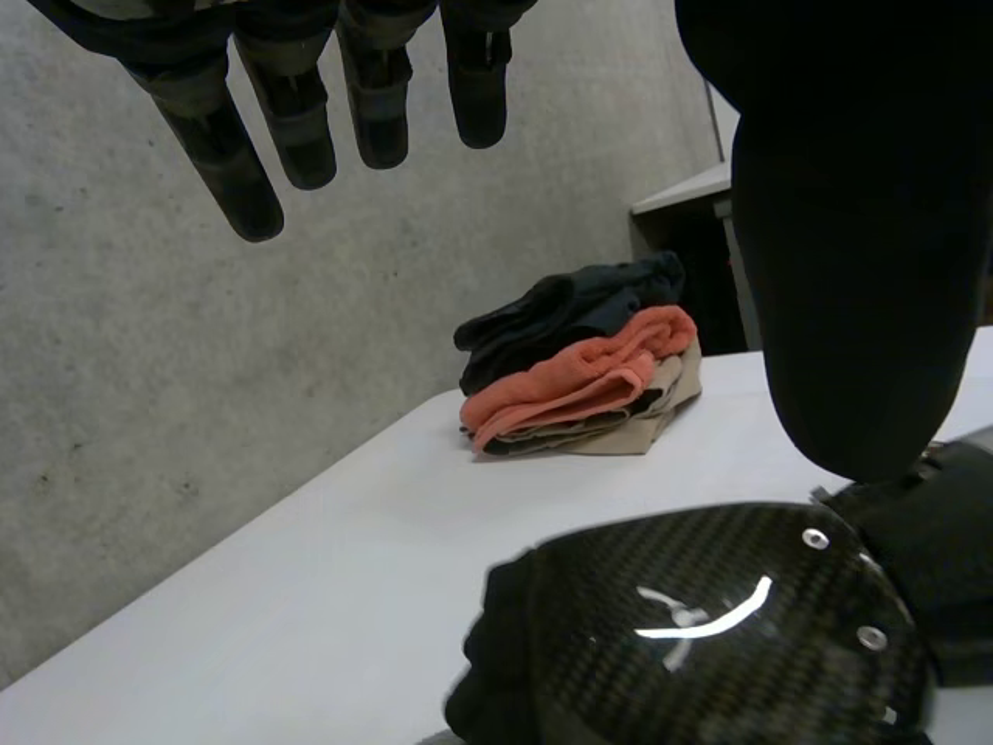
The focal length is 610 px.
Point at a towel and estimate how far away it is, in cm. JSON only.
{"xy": [595, 376], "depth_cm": 56.1}
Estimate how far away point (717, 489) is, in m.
0.469
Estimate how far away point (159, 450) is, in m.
0.661
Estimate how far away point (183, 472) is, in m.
0.680
